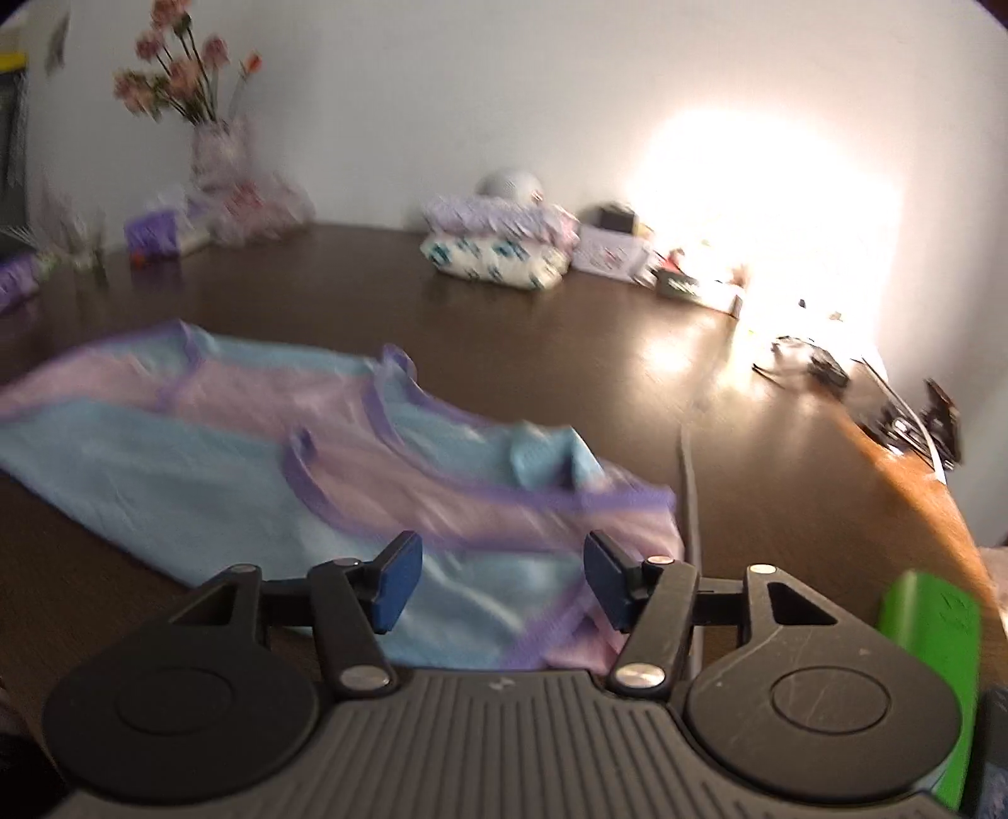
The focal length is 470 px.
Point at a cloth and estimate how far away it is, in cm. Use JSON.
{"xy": [526, 266], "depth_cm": 49.1}
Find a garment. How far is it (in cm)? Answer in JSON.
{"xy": [201, 450], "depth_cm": 22.7}
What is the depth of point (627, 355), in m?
0.399
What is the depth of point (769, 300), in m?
0.548
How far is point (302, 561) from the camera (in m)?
0.179
